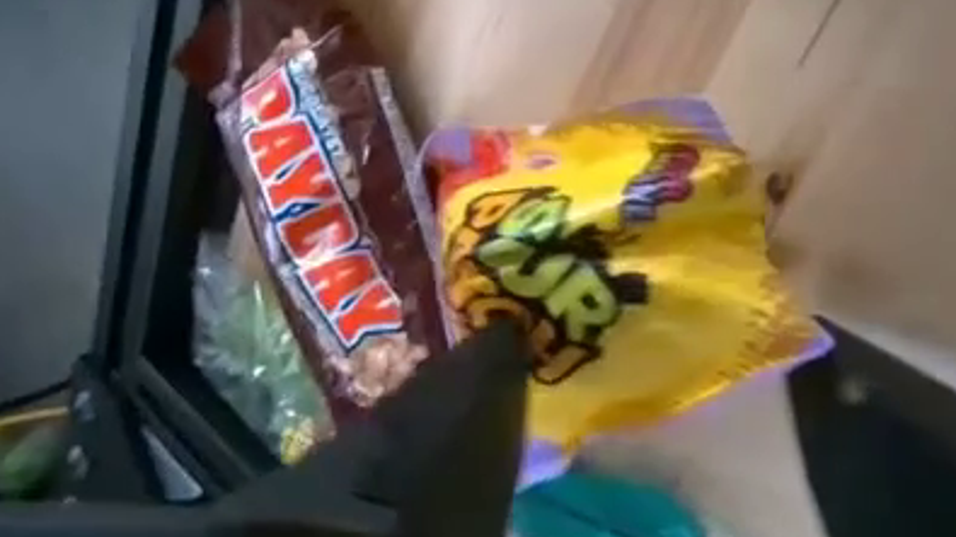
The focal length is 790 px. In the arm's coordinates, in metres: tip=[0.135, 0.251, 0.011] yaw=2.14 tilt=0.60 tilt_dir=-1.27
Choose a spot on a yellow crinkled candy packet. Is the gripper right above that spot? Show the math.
Yellow crinkled candy packet: pixel (603, 272)
Spot straight below the gripper: (667, 356)
Error right in the picture ~ -0.005 m
Error up in the picture ~ 0.014 m
Picture right, in the arm's axes = (cos(yaw), sin(yaw)) = (cos(2.14), sin(2.14)) = (-0.539, 0.842)
Picture up, in the arm's axes = (-sin(yaw), cos(yaw)) = (-0.842, -0.539)
Move = error right * picture right + error up * picture up = -0.005 * (-0.539, 0.842) + 0.014 * (-0.842, -0.539) = (-0.009, -0.012) m
Target = tip + move = (0.135, 0.251) + (-0.009, -0.012) = (0.126, 0.239) m
Distance to move = sqrt((-0.009)**2 + (-0.012)**2) = 0.015 m
Lined up (within 0.02 m)? 0.015 < 0.02, so yes
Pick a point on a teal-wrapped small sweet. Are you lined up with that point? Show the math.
Teal-wrapped small sweet: pixel (615, 533)
Spot straight below the gripper: (667, 356)
Error right in the picture ~ -0.022 m
Error up in the picture ~ -0.047 m
Picture right, in the arm's axes = (cos(yaw), sin(yaw)) = (cos(2.14), sin(2.14)) = (-0.539, 0.842)
Picture up, in the arm's axes = (-sin(yaw), cos(yaw)) = (-0.842, -0.539)
Move = error right * picture right + error up * picture up = -0.022 * (-0.539, 0.842) + (-0.047) * (-0.842, -0.539) = (0.051, 0.007) m
Target = tip + move = (0.135, 0.251) + (0.051, 0.007) = (0.186, 0.258) m
Distance to move = sqrt(0.051**2 + 0.007**2) = 0.051 m
Lined up (within 0.02 m)? 0.051 >= 0.02, so no
